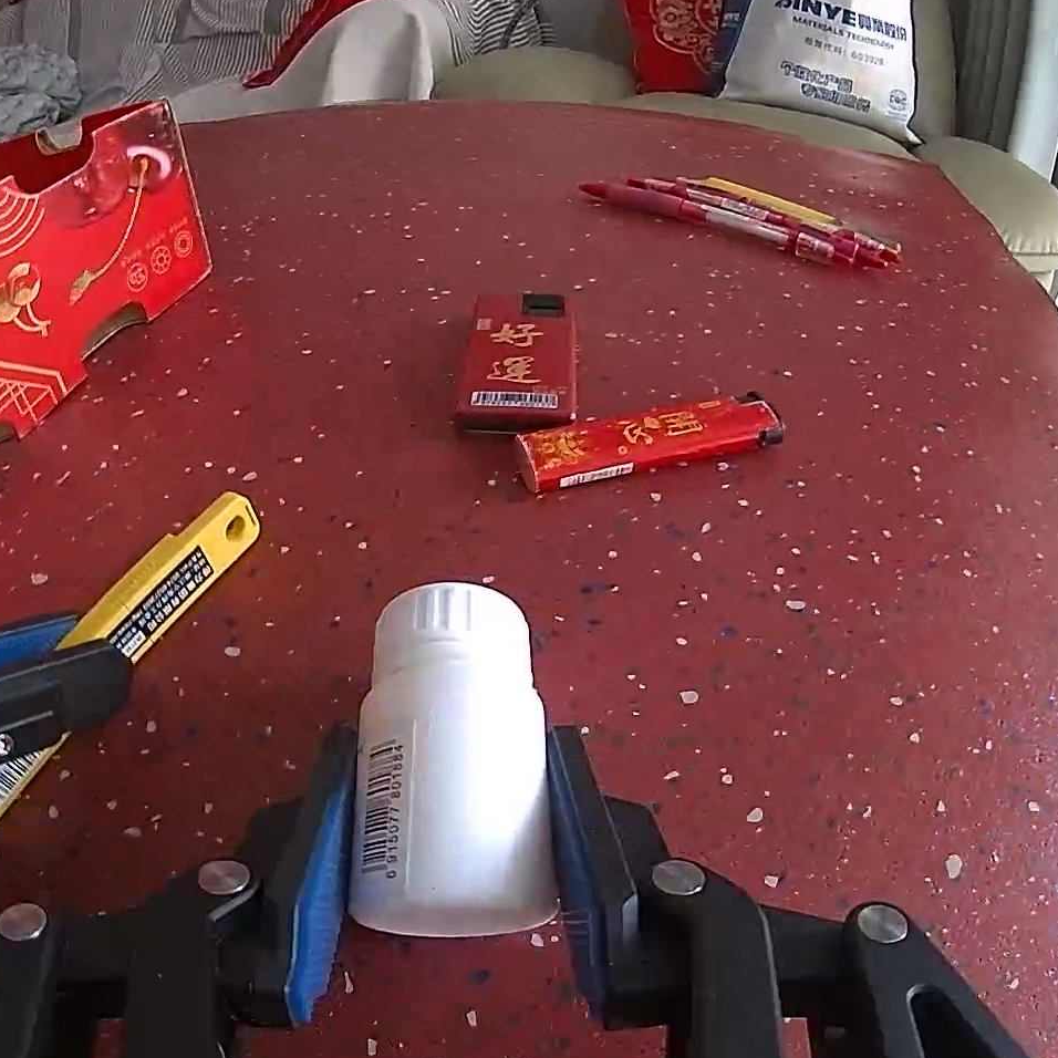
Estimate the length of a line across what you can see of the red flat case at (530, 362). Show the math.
True size ≈ 3.4 cm
Endpoints: (462, 362), (576, 362)
Apparent size = 576 - 462 = 114 px
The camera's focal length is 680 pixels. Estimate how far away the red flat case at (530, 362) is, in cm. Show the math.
Depth = focal length · true size / apparent size = 680 · 3.4 / 114 = 20.3 cm
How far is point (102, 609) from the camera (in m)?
0.142
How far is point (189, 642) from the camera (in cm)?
15.2
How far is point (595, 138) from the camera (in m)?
0.383
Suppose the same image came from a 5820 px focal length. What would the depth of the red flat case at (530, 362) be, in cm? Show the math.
Depth = focal length · true size / apparent size = 5820 · 3.4 / 114 = 173.6 cm
